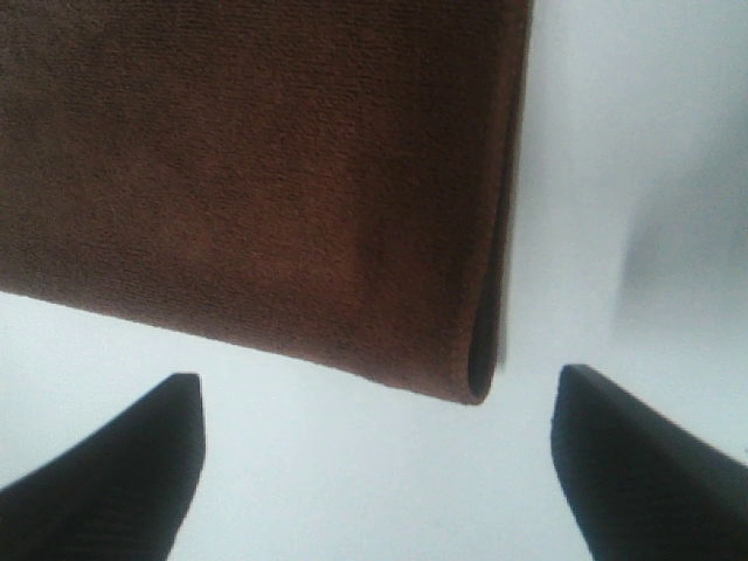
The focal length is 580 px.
the towel at pixel <258, 175> offset above or below gripper aim (wrist camera) (millimeters; use signs: + is down) ... -34
the towel at pixel <258, 175> L/R of the gripper ... left
the towel at pixel <258, 175> depth along approach from fingertips (millimeters) ... 70
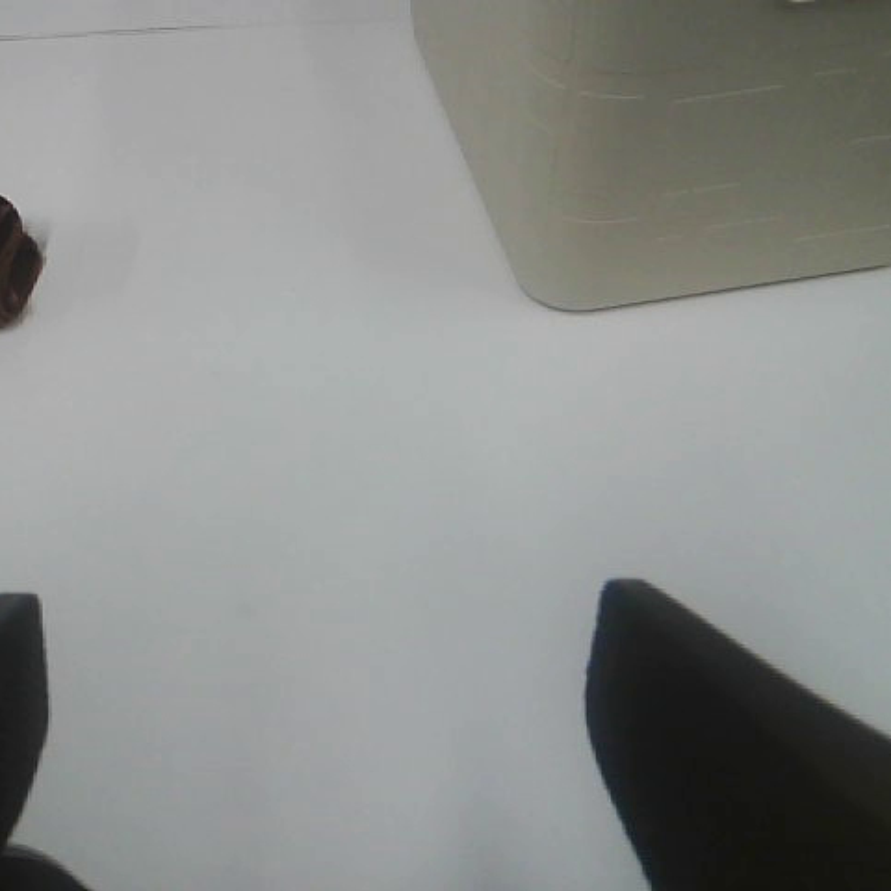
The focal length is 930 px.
the beige bin at pixel <663, 151> offset above or below gripper aim (wrist camera) (millimeters; positive means down) ... -34
the beige bin at pixel <663, 151> L/R of the gripper ... right
the beige bin at pixel <663, 151> depth along approach from fingertips (millimeters) ... 310
